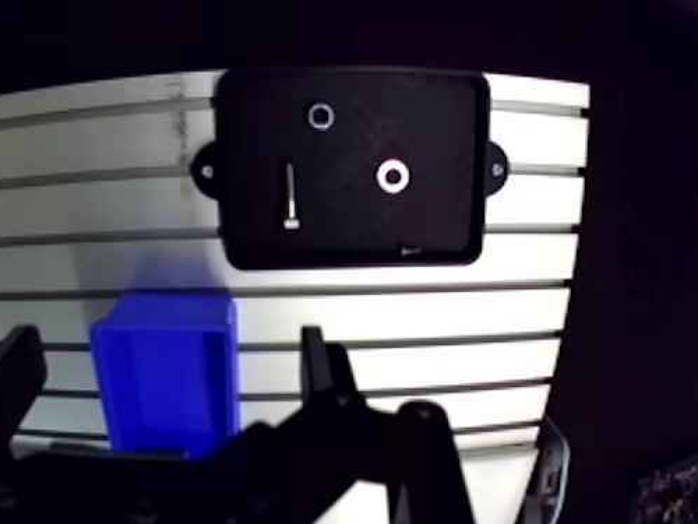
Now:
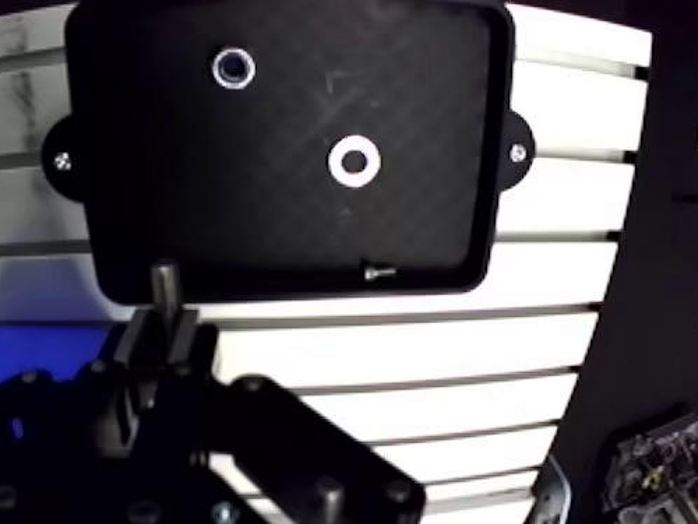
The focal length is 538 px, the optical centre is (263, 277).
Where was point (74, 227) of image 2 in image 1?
[207, 218]
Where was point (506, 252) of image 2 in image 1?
[497, 239]
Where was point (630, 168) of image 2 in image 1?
[581, 179]
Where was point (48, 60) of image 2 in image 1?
[198, 104]
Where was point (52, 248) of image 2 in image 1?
[189, 233]
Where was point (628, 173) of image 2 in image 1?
[581, 183]
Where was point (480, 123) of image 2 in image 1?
[472, 151]
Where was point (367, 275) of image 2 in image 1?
[403, 253]
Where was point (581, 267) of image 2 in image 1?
[553, 251]
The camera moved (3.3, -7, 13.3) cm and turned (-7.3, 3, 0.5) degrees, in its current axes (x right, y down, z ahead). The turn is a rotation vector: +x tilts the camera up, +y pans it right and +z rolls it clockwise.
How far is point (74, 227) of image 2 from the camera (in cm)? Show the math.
In image 1: (207, 218)
Lens distortion: too large to triangulate
Depth ≈ 26.4 cm
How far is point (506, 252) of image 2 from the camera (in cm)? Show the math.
In image 1: (497, 239)
Lens distortion: too large to triangulate
Depth ≈ 27.7 cm
